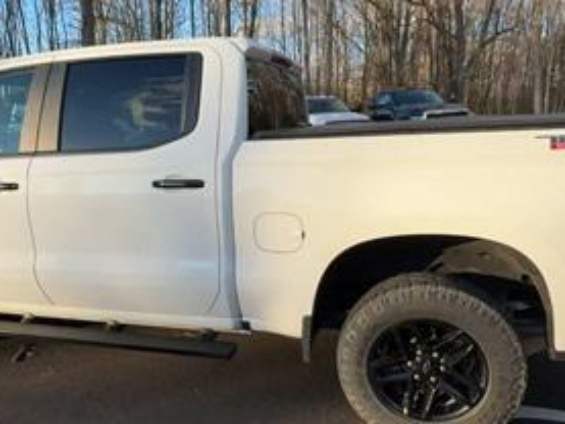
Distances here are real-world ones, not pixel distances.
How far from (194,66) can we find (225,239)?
3.04 feet

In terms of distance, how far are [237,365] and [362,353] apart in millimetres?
1183

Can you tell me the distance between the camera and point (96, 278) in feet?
11.3

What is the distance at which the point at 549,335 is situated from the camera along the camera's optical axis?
294cm

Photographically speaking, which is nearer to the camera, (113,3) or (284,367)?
(284,367)

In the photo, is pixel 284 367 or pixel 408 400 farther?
pixel 284 367

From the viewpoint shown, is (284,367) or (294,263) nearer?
(294,263)

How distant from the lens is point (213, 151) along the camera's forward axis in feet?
10.4

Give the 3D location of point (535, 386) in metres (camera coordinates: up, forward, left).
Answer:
(-1.02, 3.74, -1.46)

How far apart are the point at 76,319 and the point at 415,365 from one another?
1933 mm

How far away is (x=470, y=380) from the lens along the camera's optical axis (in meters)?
3.08

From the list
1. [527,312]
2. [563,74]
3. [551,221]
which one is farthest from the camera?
[563,74]

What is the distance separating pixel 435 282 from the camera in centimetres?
303

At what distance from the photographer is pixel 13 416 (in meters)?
3.35

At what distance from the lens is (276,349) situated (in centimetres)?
429

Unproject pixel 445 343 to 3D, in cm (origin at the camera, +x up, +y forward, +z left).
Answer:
(-64, 309, -78)

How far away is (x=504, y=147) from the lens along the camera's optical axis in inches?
108

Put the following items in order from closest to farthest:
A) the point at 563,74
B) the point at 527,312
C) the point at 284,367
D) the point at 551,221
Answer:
the point at 551,221 → the point at 527,312 → the point at 284,367 → the point at 563,74

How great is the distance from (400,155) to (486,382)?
1.14 m

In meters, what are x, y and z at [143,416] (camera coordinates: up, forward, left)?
(-1.11, 3.35, 0.75)

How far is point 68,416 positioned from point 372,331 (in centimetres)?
171

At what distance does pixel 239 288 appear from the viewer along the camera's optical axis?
3.24 m

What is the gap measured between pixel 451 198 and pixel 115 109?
6.02 ft
